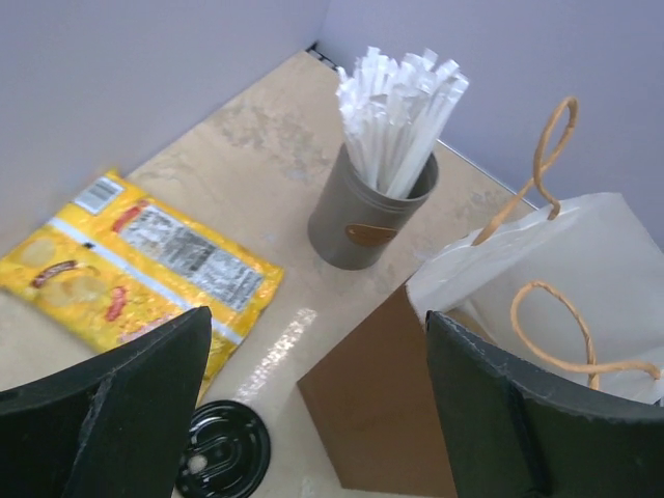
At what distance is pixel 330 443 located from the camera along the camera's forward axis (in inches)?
15.25

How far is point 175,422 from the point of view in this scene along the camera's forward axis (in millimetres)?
115

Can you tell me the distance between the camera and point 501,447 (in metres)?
0.082

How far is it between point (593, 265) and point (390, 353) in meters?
0.160

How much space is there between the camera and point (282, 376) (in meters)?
0.429

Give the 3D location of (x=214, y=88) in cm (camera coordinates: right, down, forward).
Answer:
(-16.6, -21.9, 53.8)

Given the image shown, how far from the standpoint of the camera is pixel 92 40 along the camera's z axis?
340mm

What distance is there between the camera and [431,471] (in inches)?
9.20

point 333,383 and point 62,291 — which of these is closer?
point 333,383

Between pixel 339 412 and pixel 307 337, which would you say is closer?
pixel 339 412

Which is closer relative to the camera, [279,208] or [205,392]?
[205,392]

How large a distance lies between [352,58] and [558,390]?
0.746m

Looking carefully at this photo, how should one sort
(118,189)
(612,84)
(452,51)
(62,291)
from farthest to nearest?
(452,51) > (612,84) > (118,189) > (62,291)

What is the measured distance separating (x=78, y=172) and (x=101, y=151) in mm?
32

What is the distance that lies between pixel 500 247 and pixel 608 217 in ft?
0.290

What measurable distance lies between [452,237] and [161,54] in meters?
0.433

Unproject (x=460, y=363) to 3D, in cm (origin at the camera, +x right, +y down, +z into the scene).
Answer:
(3.3, 3.0, 10.8)

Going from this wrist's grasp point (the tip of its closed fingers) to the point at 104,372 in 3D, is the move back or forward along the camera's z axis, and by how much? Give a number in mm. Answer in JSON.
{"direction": "back", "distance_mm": 62}

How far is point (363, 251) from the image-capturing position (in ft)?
1.549

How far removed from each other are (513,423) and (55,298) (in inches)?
16.49

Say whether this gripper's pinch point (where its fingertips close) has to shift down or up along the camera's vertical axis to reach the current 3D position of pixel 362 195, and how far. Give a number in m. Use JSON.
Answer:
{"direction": "up", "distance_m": 0.079}

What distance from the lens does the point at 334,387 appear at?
332 millimetres

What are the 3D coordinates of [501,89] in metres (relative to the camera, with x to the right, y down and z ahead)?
(0.254, -0.253, 0.626)

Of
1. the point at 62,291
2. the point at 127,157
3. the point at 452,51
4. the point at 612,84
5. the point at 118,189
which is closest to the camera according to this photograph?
the point at 62,291

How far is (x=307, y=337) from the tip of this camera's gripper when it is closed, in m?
0.318

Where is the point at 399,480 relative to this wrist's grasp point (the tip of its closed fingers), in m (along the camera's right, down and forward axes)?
(0.050, 0.133, 0.128)

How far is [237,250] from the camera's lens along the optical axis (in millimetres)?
448
